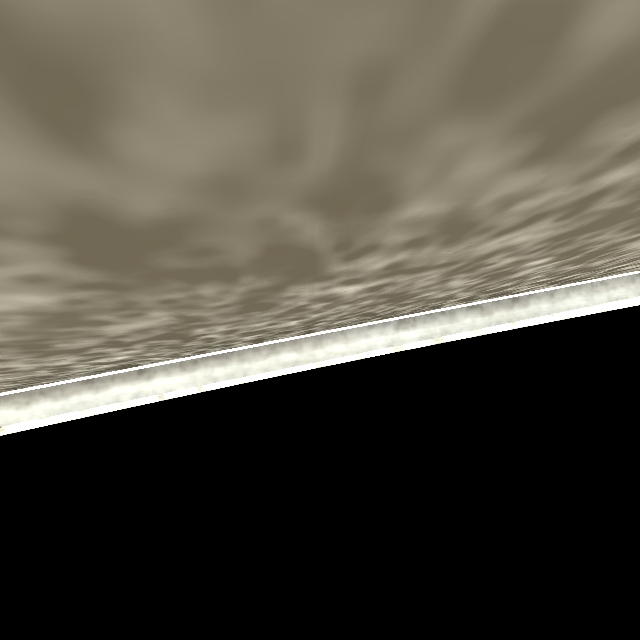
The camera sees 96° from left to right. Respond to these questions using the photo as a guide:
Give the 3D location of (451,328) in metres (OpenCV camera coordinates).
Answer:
(0.519, 0.034, 1.128)

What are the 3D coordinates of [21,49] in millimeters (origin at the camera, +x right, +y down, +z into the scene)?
(-82, -74, 79)

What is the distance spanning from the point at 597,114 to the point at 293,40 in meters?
0.172

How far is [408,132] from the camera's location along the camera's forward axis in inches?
5.47

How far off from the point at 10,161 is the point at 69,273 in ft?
0.398

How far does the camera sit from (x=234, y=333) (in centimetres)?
64.4

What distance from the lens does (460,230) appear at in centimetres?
28.6

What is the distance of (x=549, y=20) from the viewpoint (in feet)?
0.327

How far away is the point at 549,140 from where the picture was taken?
0.168 meters

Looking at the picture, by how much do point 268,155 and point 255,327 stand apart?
508 mm

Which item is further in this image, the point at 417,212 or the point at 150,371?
the point at 150,371

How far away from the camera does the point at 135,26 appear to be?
0.079 metres

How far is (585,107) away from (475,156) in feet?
0.168

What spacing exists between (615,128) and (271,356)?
3.213ft

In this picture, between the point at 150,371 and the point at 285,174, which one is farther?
the point at 150,371

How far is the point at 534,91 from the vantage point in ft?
0.425

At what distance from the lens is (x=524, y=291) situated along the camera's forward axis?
103.4 centimetres

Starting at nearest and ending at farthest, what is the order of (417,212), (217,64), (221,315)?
(217,64)
(417,212)
(221,315)

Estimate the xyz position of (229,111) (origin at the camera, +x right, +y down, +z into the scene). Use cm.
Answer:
(-3.5, -8.0, 10.9)

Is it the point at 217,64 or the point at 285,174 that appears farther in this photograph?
the point at 285,174

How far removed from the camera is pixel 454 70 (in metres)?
0.111

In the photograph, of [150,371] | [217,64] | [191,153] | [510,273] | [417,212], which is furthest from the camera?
[150,371]

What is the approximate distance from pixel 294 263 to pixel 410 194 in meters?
0.127
